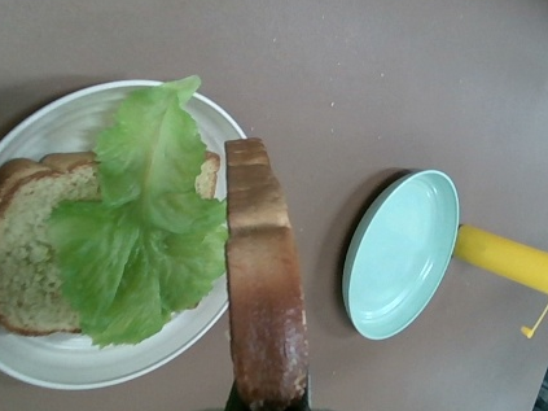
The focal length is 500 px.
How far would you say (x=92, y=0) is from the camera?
0.282 m

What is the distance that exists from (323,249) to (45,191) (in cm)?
27.9

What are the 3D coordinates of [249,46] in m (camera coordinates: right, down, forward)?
(-0.017, -0.114, 0.360)

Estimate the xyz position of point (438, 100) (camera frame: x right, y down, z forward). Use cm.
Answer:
(18.4, -11.7, 54.9)

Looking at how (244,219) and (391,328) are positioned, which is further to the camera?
(391,328)

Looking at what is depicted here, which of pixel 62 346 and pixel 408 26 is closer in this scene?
pixel 62 346

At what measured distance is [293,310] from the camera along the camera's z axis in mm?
124

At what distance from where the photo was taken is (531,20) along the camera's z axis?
2.110 ft

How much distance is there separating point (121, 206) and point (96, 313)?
2.48 inches

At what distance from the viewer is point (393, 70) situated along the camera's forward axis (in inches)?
18.88

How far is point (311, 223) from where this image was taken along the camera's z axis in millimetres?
468

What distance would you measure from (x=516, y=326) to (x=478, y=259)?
0.459 metres

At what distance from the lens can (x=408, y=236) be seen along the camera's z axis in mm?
586

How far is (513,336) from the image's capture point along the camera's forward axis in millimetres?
1033

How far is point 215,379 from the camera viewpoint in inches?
17.50

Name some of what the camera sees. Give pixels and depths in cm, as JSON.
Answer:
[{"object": "held slice", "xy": [263, 284], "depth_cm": 12.5}, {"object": "beige plate", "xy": [53, 355], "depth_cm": 31.7}, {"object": "mint-green plate", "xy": [402, 257], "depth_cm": 59.1}]

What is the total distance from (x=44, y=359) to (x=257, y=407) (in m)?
0.236

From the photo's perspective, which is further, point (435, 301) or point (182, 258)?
point (435, 301)
